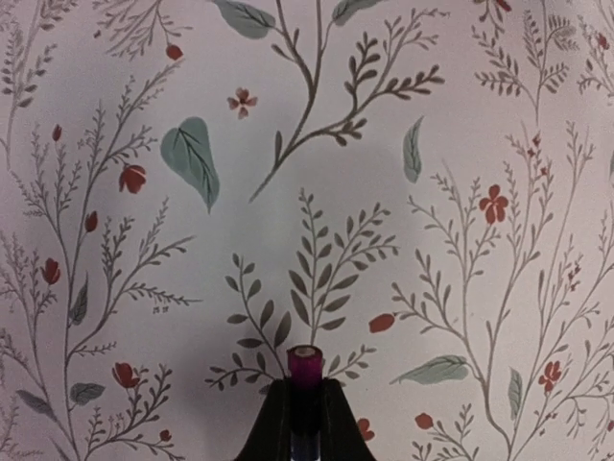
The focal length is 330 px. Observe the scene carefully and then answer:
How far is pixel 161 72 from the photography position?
110mm

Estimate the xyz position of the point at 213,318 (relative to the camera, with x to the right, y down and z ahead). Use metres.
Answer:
(-0.032, 0.033, 0.109)

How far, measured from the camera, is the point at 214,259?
0.360 feet

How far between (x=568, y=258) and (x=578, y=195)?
0.096 feet

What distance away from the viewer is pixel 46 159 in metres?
0.109

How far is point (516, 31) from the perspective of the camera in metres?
0.113

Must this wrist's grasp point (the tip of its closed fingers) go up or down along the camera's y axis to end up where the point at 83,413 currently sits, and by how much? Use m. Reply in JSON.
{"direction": "down", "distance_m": 0.032}

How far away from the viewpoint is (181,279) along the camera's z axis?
0.359 ft

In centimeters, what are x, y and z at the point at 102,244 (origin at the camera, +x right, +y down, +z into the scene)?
(-7.7, 0.7, 10.9)

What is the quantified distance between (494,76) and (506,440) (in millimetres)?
165

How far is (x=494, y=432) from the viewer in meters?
0.111

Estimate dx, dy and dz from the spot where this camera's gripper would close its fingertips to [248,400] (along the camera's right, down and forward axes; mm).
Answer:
(-21, 12, 17)

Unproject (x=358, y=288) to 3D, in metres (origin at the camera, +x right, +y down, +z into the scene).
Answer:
(0.019, 0.022, 0.110)

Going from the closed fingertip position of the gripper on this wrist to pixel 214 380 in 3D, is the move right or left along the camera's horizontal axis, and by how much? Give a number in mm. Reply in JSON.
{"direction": "left", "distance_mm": 34}

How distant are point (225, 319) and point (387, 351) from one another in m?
0.059

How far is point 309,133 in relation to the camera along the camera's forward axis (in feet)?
0.363

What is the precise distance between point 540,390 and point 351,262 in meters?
0.113

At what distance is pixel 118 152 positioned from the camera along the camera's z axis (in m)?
0.109

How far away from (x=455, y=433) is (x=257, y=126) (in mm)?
148

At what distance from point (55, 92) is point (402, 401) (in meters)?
0.196

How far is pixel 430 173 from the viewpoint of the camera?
0.365ft

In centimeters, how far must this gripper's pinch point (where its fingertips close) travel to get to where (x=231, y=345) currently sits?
3.3
